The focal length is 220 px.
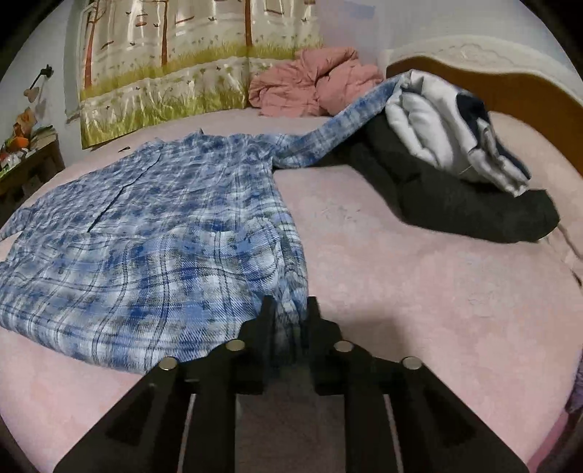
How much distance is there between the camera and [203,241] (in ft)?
0.56

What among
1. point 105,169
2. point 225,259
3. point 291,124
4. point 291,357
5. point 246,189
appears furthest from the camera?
point 291,124

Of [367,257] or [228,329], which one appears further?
[367,257]

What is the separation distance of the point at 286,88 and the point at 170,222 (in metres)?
0.93

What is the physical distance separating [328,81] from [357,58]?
0.22m

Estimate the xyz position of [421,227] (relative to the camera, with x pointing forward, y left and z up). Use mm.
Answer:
(196, -131, 18)

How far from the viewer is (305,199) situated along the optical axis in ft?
0.80

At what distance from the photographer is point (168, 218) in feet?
0.74

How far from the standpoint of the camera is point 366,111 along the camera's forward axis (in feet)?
0.88

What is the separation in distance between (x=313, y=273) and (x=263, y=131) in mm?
531

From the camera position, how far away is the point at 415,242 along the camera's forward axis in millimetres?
177

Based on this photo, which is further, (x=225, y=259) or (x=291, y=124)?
(x=291, y=124)

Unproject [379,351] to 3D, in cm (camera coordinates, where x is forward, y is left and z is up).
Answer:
(10.4, -4.8, -5.7)

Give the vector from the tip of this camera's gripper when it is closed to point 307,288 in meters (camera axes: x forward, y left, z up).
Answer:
(0.013, -0.010, 0.009)

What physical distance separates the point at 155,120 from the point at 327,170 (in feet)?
4.19

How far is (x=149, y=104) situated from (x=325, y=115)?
102.6 centimetres

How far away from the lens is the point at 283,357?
103 mm

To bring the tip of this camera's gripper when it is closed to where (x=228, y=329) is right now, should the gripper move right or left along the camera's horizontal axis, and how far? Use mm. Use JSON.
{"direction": "left", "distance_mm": 35}

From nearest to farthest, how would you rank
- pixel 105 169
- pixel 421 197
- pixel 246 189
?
pixel 421 197, pixel 246 189, pixel 105 169

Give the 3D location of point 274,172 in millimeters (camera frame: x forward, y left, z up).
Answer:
(310, 23, 104)

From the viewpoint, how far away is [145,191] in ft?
0.98

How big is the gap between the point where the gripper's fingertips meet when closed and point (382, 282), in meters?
0.07

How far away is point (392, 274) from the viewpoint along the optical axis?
0.15 m

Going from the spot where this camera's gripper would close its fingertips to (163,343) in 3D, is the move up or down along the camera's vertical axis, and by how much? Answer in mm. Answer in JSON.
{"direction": "down", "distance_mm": 19}

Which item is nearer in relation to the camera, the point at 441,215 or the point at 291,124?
the point at 441,215

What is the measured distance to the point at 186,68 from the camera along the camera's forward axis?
2.785ft

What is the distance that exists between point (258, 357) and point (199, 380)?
0.92 inches
